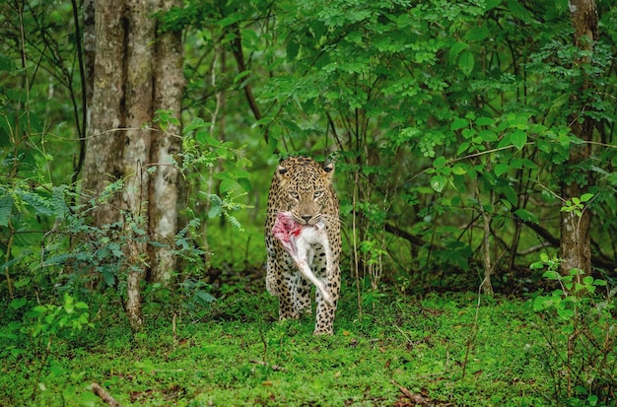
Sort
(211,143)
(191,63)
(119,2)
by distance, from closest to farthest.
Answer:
1. (211,143)
2. (119,2)
3. (191,63)

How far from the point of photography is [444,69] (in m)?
17.9

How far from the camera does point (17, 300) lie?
1438 centimetres

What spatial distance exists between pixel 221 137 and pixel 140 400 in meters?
19.4

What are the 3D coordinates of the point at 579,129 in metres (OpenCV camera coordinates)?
(2.86, -0.78, 16.98)

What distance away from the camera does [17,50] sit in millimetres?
22234

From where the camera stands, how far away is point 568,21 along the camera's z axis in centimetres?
1766

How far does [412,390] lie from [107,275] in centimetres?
351

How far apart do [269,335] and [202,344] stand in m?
0.71

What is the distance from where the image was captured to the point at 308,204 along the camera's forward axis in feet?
52.6

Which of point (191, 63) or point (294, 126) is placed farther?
point (191, 63)

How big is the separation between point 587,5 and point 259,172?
18255 mm

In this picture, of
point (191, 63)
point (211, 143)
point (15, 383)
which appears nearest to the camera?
point (15, 383)

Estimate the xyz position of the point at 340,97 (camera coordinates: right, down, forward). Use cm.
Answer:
(34, -111, 1680)

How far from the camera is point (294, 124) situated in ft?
59.4

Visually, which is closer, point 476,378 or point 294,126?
point 476,378

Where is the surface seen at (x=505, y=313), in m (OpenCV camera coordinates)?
(2.12, 1.19, 17.34)

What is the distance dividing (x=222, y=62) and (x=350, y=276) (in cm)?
968

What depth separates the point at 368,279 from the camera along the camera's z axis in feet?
64.6

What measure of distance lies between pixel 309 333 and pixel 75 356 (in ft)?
8.88

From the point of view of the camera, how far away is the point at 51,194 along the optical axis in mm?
15391

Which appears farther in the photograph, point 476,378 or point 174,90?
point 174,90

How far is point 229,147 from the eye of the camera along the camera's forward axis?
16531 millimetres
